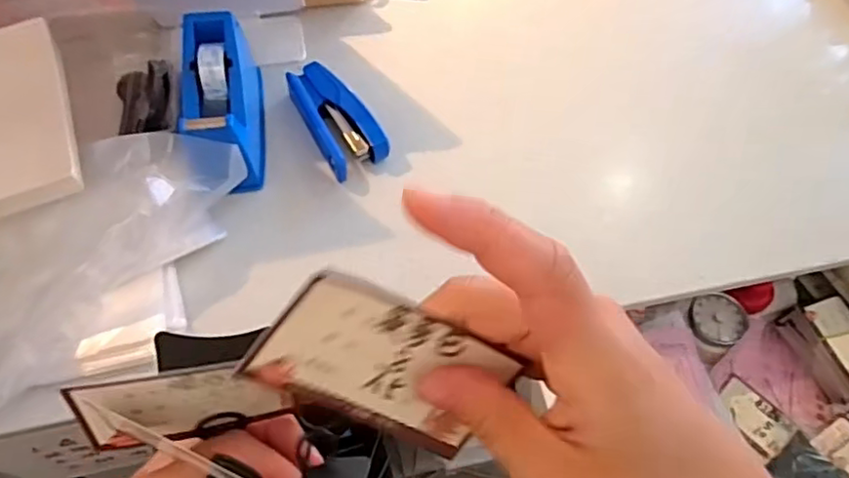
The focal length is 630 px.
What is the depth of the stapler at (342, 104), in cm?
57.0
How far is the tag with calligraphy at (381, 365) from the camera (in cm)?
20.8
